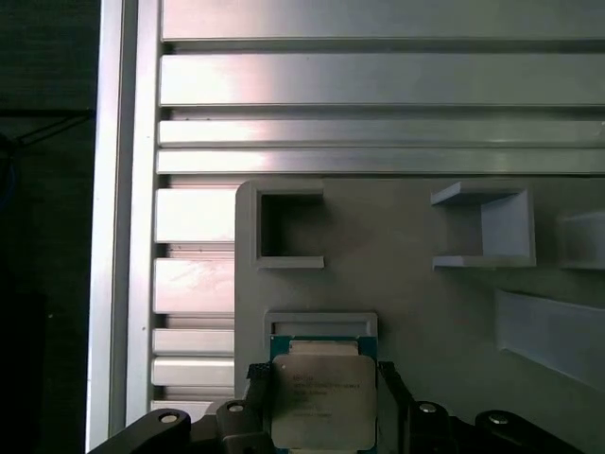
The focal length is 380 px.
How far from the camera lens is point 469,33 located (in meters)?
0.22

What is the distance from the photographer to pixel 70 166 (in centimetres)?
108.4

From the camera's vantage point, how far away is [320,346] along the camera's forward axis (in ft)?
0.53

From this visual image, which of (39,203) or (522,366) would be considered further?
(39,203)

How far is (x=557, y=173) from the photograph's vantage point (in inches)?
8.29

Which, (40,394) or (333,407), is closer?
(333,407)

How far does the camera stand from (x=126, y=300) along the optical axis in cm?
21.4

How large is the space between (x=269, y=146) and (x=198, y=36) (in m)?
0.08

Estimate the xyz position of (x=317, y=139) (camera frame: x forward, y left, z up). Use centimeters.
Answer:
(21.6, -0.9, 5.3)

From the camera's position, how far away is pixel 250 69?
0.22m

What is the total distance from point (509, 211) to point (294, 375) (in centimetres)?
12.4

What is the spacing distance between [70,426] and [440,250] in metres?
1.22

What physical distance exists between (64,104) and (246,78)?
3.751 ft

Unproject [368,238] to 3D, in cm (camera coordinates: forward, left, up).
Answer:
(20.5, -3.7, -0.4)

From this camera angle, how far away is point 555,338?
0.514 ft

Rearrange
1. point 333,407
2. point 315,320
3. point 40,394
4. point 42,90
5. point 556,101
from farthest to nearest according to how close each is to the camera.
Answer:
point 42,90 → point 40,394 → point 556,101 → point 315,320 → point 333,407

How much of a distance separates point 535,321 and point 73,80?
131.7 cm

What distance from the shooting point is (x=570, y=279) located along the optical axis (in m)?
0.20

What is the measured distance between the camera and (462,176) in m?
0.21

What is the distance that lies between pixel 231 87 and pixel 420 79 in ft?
0.36

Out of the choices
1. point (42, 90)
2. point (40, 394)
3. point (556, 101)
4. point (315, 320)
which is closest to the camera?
point (315, 320)

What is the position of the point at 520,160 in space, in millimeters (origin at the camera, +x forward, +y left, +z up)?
(212, -125, 40)
